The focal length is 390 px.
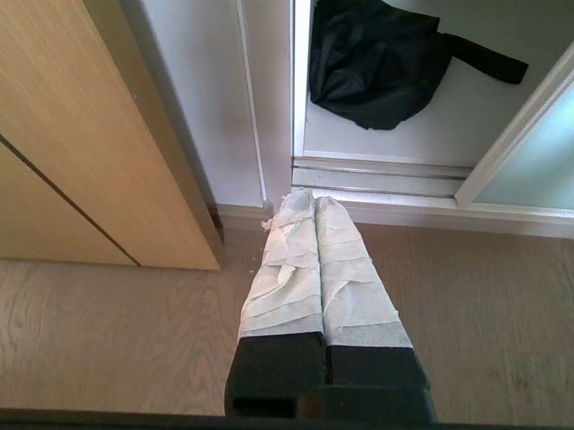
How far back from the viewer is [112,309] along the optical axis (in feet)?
2.322

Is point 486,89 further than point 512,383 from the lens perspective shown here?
Yes

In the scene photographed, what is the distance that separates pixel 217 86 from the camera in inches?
17.94

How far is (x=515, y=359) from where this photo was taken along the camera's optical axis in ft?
2.236

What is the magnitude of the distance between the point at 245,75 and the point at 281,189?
27.4 centimetres

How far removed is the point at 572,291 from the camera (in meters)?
0.735

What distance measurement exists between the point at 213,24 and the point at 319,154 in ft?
1.398

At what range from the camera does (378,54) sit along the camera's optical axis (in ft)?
2.523

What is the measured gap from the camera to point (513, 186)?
664 millimetres

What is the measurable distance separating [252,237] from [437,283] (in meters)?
0.364

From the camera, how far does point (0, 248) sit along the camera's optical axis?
2.214 ft

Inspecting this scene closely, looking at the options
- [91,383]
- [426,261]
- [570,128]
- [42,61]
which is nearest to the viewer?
[42,61]

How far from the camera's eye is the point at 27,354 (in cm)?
67.1

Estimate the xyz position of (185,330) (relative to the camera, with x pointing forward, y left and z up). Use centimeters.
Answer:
(69.4, 18.5, -21.0)

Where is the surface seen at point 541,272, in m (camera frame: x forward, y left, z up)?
(0.752, -0.484, -0.109)

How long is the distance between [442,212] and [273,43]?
488 millimetres

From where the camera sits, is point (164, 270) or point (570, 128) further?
point (164, 270)

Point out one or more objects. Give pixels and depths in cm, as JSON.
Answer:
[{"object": "pale wooden cabinet", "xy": [10, 150], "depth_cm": 38.9}, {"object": "black bag", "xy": [374, 65], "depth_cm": 76.2}]
